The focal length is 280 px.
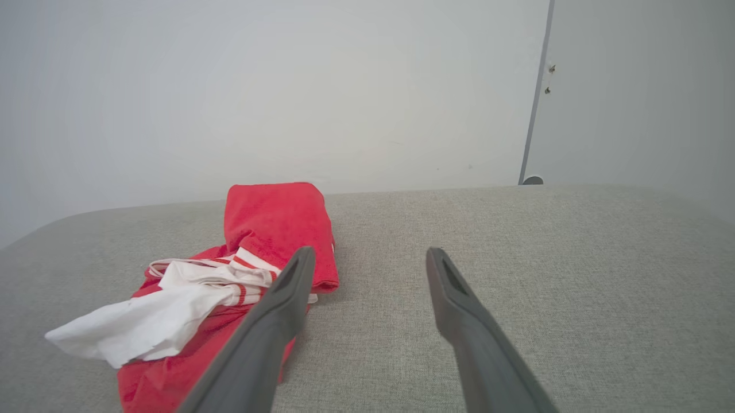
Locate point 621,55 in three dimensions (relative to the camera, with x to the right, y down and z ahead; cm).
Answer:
(44.9, -26.5, 47.8)

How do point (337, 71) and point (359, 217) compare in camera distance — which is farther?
point (337, 71)

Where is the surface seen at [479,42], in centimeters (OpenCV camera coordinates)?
(19.2, -27.5, 47.4)

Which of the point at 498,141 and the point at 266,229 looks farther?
the point at 498,141

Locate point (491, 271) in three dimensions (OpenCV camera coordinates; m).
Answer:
(0.112, 0.058, 0.251)

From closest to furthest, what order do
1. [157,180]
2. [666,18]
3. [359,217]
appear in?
[359,217]
[666,18]
[157,180]

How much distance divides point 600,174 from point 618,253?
17.13 inches

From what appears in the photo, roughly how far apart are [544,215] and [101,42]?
0.805 meters

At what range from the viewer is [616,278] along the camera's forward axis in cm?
23.2

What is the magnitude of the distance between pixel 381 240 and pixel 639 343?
0.706ft

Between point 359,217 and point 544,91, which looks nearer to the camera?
point 359,217

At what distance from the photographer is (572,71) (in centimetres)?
50.0

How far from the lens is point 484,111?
1.729 feet

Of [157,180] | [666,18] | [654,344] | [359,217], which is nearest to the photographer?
[654,344]

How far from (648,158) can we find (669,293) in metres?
0.513

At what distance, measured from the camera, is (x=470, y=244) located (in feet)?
0.933

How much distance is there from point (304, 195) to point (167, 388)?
16.4 cm

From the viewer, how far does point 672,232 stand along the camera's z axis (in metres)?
0.277

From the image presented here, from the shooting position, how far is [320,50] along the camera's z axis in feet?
1.647

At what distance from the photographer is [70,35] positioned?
0.515m

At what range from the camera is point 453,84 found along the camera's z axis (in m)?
0.510

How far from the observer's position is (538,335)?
0.197 m

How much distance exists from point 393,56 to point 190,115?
16.67 inches
